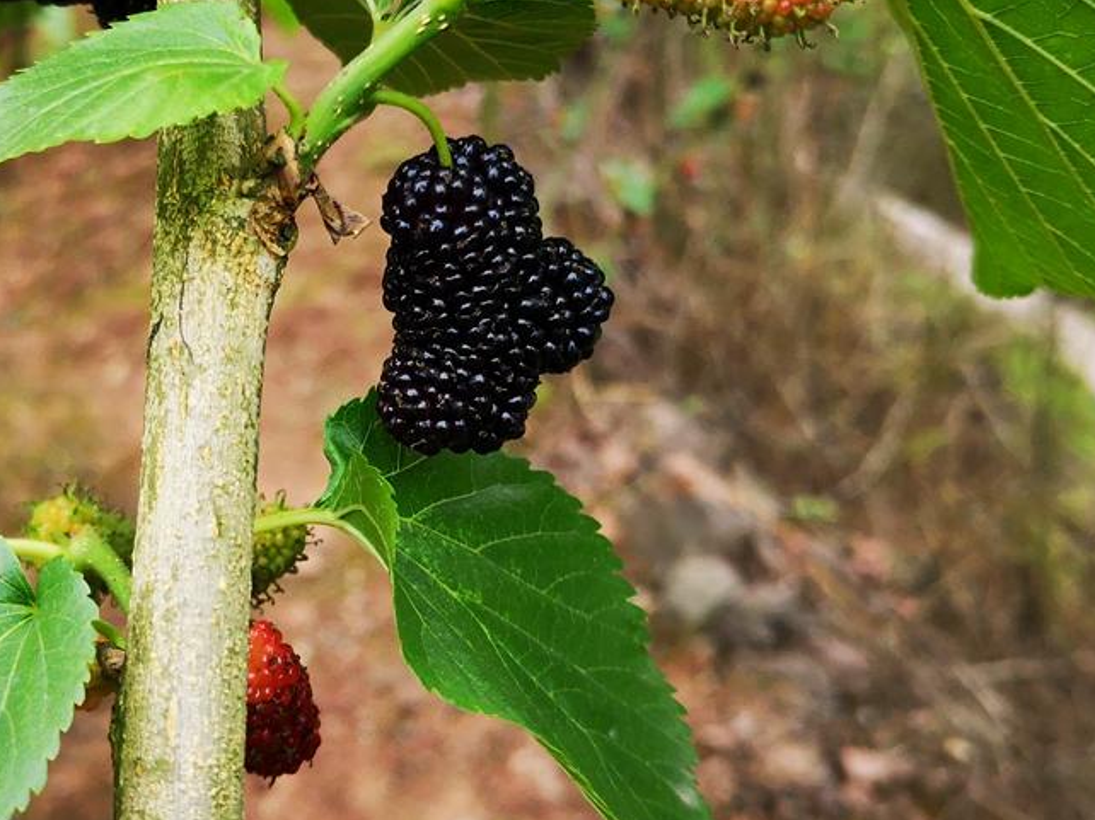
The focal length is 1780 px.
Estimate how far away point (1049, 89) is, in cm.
17.1
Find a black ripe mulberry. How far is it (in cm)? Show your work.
Position in the image: (478, 299)
Edges: (473, 450), (481, 140)
Apparent size = sqrt((481 - 473)**2 + (450 - 140)**2) = 310 px
Actual size ~ 2.9 cm
Depth = focal length * actual size / apparent size = 1780 * 2.9 / 310 = 16.7 cm
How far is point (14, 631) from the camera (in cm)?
14.6
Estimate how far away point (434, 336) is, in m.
0.17
